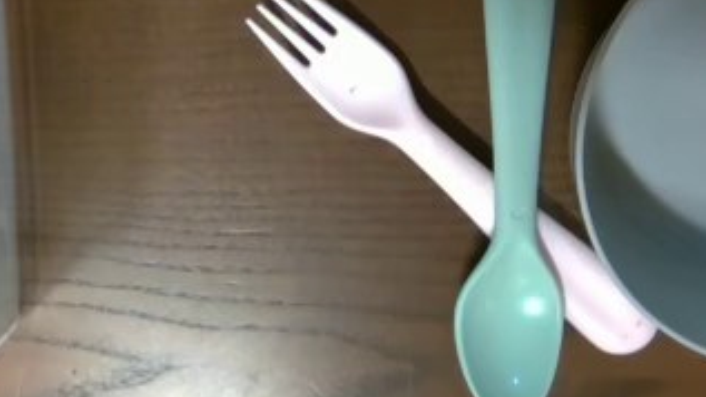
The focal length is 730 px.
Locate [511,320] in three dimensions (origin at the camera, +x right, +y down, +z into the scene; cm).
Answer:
(4.9, 3.9, 23.6)

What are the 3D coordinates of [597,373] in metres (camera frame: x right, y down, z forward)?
(0.080, 0.058, 0.247)

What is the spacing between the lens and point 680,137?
23.4 centimetres

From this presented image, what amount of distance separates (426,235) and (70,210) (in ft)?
0.39

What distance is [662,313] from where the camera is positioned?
0.20m

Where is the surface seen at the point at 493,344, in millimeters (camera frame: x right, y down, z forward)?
(44, 47, 238)

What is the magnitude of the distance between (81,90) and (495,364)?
16.2 cm

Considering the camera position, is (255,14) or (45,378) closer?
(255,14)

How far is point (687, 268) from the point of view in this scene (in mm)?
230

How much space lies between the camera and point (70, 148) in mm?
232

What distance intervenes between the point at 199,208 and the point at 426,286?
0.08 metres

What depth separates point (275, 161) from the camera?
234 millimetres

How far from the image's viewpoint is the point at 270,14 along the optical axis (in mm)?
225

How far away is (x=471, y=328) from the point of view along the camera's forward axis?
0.779 feet

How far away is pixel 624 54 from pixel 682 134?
31mm

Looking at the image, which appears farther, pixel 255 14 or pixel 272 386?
pixel 272 386

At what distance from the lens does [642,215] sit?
9.24 inches

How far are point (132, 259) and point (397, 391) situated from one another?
101 mm

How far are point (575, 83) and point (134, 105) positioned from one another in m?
0.14

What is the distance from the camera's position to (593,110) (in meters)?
0.23
